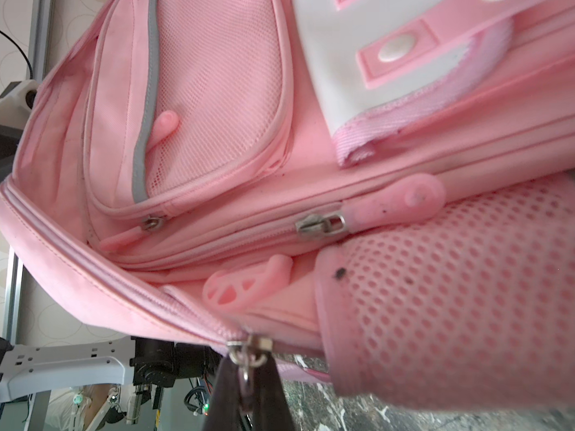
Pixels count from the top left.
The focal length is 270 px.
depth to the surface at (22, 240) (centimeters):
12.7
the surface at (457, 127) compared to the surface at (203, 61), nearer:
surface at (457, 127)
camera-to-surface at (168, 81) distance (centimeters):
16.5
